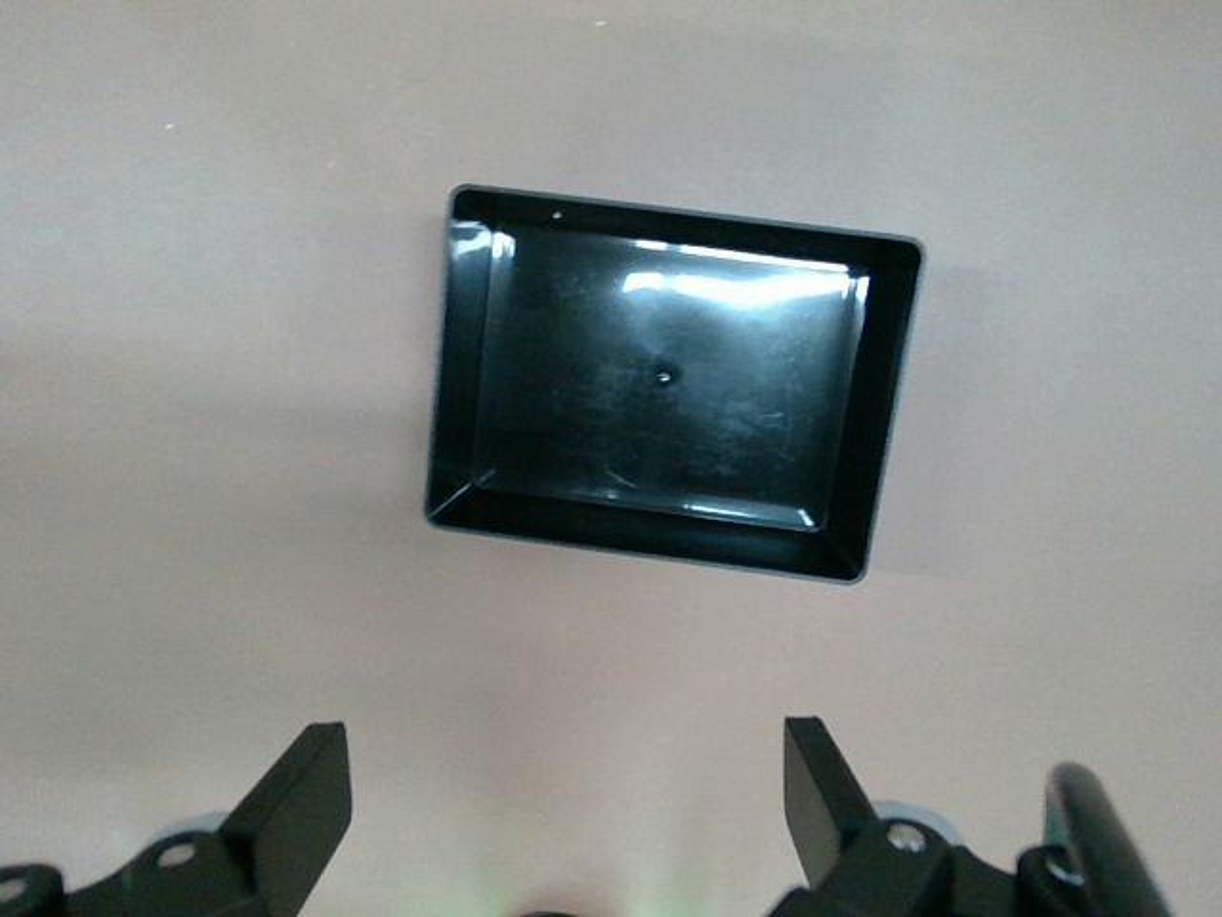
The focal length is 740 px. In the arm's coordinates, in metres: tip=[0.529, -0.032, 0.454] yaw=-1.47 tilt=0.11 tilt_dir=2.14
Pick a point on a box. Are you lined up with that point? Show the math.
Box: at (879, 423)
Going straight down, the gripper lands at: (649, 443)
Offset right in the image ≈ 0.172 m
Offset up in the image ≈ 0.022 m
Image right, in the arm's axes = (cos(yaw), sin(yaw)) = (cos(-1.47), sin(-1.47)) = (0.101, -0.995)
Image up, in the arm's axes = (-sin(yaw), cos(yaw)) = (0.995, 0.101)
Move = offset right × image right + offset up × image up = 0.172 × (0.101, -0.995) + 0.022 × (0.995, 0.101) = (0.039, -0.169) m
Target = tip + move = (0.529, -0.032) + (0.039, -0.169) = (0.568, -0.201) m
Distance to move = √(0.039² + (-0.169)²) = 0.173 m
Lined up (within 0.02 m)? 0.173 ≥ 0.02, so no
